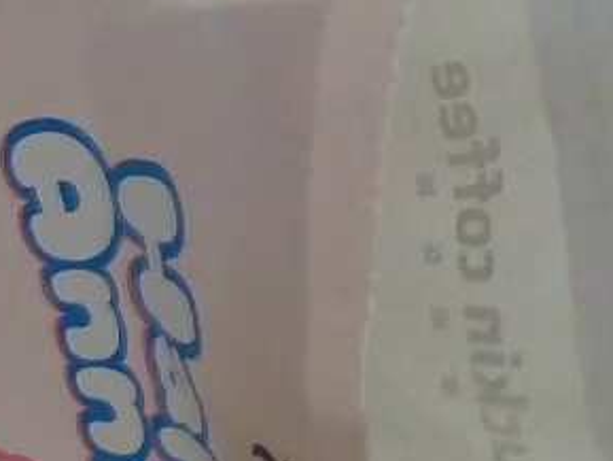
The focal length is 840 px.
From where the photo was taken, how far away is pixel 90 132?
11.0cm

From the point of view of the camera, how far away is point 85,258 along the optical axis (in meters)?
0.116

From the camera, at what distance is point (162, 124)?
0.328 feet

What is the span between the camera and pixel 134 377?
4.54 inches

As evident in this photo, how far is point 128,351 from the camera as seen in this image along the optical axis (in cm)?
11.5

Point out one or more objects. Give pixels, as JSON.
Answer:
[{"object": "bag", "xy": [599, 151]}]

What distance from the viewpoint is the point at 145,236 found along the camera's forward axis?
107 millimetres

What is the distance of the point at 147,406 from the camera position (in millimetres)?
115

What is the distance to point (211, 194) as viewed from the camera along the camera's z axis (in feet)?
0.316
